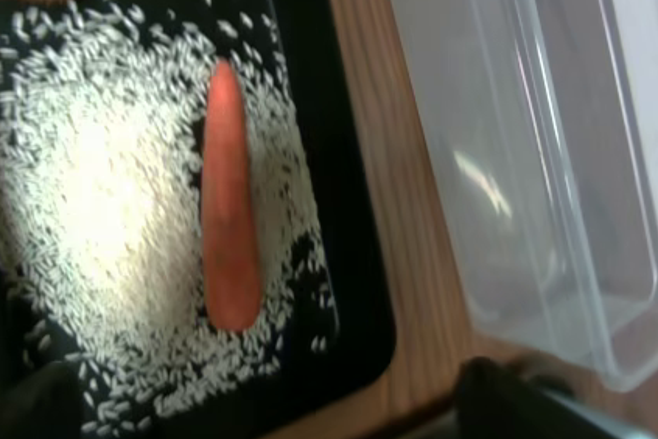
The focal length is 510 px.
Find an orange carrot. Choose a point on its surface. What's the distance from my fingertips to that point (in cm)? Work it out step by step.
Where the fingertips would meet: pixel (264, 387), depth ≈ 9.5 cm
Orange carrot: pixel (232, 285), depth ≈ 24.2 cm
Ahead = object depth - fingertip depth = 24.2 - 9.5 = 14.7 cm
Right of the fingertips ≈ -1.7 cm
Down from the fingertips ≈ 0.3 cm
Distance = sqrt(ahead^2 + right^2 + down^2) = sqrt(14.7^2 + (-1.7)^2 + 0.3^2) = 14.8 cm
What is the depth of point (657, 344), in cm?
29.1
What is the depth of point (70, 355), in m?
0.234
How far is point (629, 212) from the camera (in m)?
0.348
